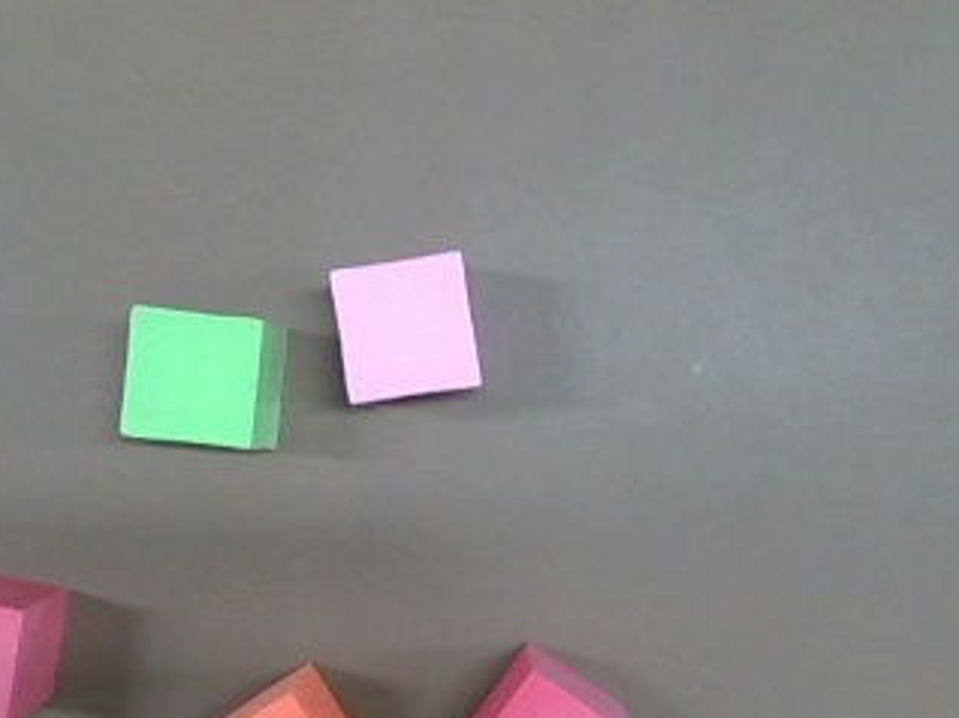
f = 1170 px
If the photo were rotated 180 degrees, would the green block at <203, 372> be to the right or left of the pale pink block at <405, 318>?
Right
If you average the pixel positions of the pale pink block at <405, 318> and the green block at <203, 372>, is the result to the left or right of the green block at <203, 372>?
Right
